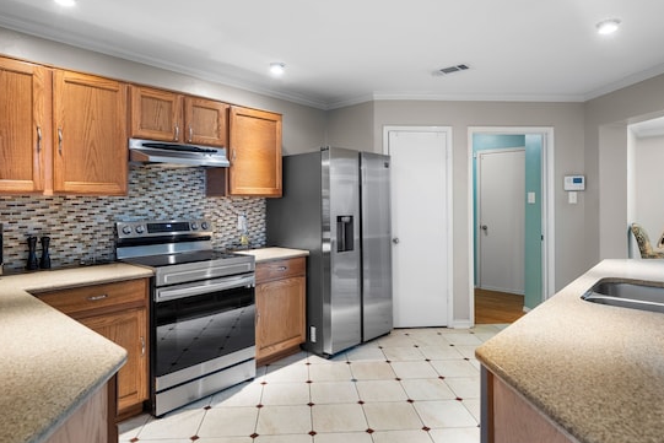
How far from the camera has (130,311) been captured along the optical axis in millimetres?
2382

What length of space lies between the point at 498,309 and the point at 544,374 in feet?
13.9

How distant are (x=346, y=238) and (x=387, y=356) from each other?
1.04 m

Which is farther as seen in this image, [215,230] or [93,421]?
[215,230]

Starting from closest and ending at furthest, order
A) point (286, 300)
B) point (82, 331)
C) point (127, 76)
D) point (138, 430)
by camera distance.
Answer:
point (82, 331)
point (138, 430)
point (127, 76)
point (286, 300)

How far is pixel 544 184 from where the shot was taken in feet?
13.6

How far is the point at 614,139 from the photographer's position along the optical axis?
3.87 metres

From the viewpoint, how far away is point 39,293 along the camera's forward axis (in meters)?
2.03

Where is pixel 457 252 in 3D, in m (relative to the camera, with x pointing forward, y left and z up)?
(4.05, -1.27, -0.31)

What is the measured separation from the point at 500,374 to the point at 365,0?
6.58 feet

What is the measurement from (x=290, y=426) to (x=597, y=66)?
355cm

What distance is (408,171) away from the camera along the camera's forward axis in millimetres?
3987

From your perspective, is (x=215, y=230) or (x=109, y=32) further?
(x=215, y=230)

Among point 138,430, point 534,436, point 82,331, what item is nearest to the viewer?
point 534,436

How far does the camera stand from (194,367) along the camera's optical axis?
263 cm

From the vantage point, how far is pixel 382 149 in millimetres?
3956

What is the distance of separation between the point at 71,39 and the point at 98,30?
210 millimetres

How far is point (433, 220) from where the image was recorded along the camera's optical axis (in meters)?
4.02

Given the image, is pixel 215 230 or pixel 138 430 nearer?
pixel 138 430

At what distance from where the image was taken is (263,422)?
2.41 meters

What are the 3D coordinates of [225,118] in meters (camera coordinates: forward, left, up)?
(3.19, 0.87, 0.84)

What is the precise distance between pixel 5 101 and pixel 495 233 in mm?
5461

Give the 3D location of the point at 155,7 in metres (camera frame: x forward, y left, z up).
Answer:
(2.21, 1.01, 1.22)
